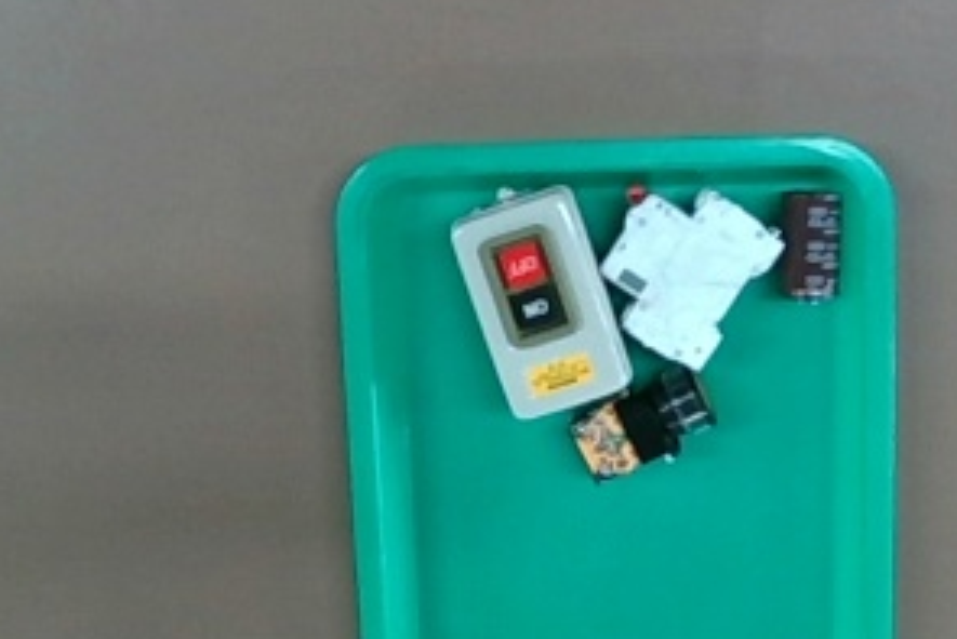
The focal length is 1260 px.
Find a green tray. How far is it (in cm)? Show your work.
Location: (621, 624)
Endpoints: (349, 475), (897, 463)
Size in the image = sqrt((897 - 349)^2 + (475 - 463)^2) = 548 px
Physical size ≈ 26.9 cm
Distance = focal length * physical size / size in the image = 1260 * 26.9 / 548 = 61.9 cm
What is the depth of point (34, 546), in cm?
65.0
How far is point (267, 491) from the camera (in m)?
0.64
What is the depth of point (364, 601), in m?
0.63
